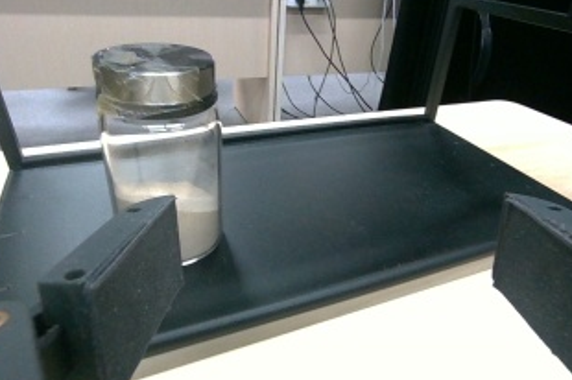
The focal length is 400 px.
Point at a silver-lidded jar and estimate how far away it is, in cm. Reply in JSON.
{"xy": [161, 135], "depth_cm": 17.8}
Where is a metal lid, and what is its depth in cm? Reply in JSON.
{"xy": [155, 76], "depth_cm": 16.4}
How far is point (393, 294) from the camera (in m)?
0.228
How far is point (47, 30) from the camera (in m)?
1.240
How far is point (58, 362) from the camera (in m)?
0.062
